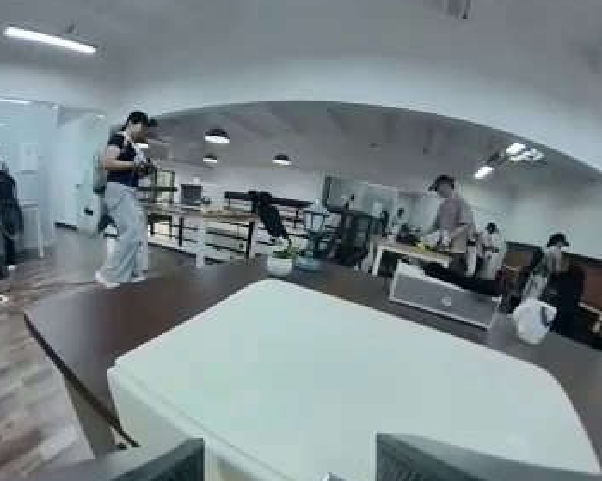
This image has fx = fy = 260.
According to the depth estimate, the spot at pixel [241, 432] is 9.8 centimeters from the camera.
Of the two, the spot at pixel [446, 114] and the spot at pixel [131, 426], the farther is the spot at pixel [446, 114].
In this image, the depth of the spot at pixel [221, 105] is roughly 341.1 centimeters.
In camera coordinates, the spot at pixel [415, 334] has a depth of 23.7 centimeters.
